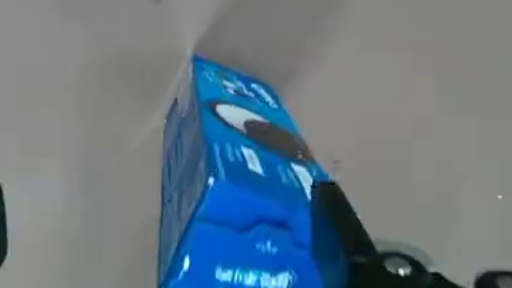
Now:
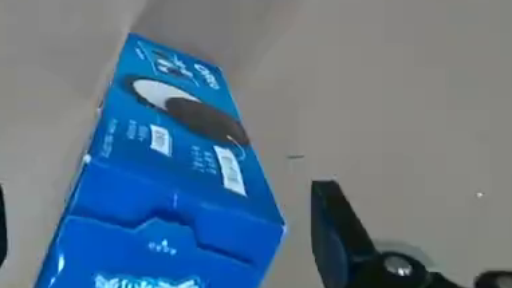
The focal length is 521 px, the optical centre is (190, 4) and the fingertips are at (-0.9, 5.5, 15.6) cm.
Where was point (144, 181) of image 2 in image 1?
[253, 196]
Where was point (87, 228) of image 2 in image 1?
[210, 231]
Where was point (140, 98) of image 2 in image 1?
[224, 121]
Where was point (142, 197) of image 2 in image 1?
[251, 209]
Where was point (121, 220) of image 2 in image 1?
[235, 226]
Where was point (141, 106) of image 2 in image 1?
[227, 129]
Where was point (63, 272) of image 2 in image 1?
[191, 266]
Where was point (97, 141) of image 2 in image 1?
[211, 163]
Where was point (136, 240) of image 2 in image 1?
[246, 241]
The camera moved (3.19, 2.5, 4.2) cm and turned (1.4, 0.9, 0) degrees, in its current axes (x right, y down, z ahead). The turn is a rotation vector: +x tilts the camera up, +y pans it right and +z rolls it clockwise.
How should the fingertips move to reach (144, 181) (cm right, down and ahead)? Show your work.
Match in image 1: (253, 196)
Lens distortion: small
With the camera's turn undone = (253, 196) rotated by (-1.4, -0.9, 0) degrees = (245, 210)
Parallax in x = 245 − 144 = 101 px
Pixels from centre = 245 − 190 = 55 px
Depth = (focal length × move right − pixels from centre × move ahead) ÷ parallax = (521 × 3.19 − 55 × 4.2) ÷ 101 = (1661.99 − 231) ÷ 101 = 1430.99 ÷ 101 = 14.2 cm
Right of the camera = (x − centre x) × depth ÷ focal length = (144 − 190) × 14.2 ÷ 521 = -1.3 cm
Down from the camera = (y − centre y) × depth ÷ focal length = (181 − 4) × 14.2 ÷ 521 = 4.8 cm
Offset = (right, down, depth) − fingertips = (-1.3, 4.8, 14.2) − (-0.9, 5.5, 15.6) = (-0.4, -0.7, -1.4) cm
Is that point where the fingertips would close? yes
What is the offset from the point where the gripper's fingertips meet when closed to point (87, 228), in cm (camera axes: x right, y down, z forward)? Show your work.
Match in image 1: (210, 231)
Lens distortion: small
With the camera's turn undone = (210, 231) rotated by (-1.4, -0.9, 0) degrees = (202, 246)
Parallax in x = 202 − 87 = 115 px
Pixels from centre = 202 − 190 = 12 px
Depth = (focal length × move right − pixels from centre × move ahead) ÷ parallax = (521 × 3.19 − 12 × 4.2) ÷ 115 = (1661.99 − 50.4) ÷ 115 = 1611.59 ÷ 115 = 14.0 cm
Right of the camera = (x − centre x) × depth ÷ focal length = (87 − 190) × 14.0 ÷ 521 = -2.8 cm
Down from the camera = (y − centre y) × depth ÷ focal length = (228 − 4) × 14.0 ÷ 521 = 6.0 cm
Offset = (right, down, depth) − fingertips = (-2.8, 6.0, 14.0) − (-0.9, 5.5, 15.6) = (-1.9, 0.5, -1.6) cm
Is that point where the fingertips would close? yes
